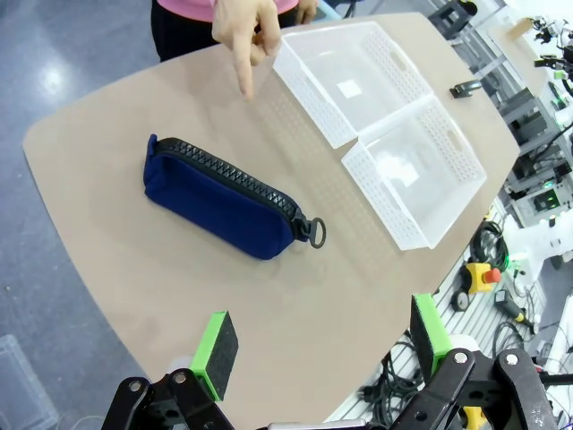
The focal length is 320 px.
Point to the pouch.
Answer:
(225, 198)

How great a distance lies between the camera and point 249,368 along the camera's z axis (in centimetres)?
39.5

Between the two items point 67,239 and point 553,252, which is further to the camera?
point 553,252

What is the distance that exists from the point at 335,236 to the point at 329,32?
39.2 cm

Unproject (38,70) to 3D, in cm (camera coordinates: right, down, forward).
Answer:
(-129.7, -78.0, 119.8)

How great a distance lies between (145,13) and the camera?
1530 mm

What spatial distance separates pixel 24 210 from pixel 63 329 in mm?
526

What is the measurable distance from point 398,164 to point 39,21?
6.902ft

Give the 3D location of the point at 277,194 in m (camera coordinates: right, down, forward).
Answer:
(-0.012, -0.029, 0.369)

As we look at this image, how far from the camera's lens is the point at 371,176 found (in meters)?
0.50

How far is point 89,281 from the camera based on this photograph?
13.63 inches

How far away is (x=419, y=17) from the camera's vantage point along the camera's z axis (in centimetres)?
88.4

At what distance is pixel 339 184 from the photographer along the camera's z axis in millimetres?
534

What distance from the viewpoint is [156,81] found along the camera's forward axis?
0.46 meters

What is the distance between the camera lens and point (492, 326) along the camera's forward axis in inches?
31.41

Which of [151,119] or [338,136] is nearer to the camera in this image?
[151,119]

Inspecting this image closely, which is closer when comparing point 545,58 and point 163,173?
point 163,173

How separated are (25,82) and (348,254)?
1.75 meters
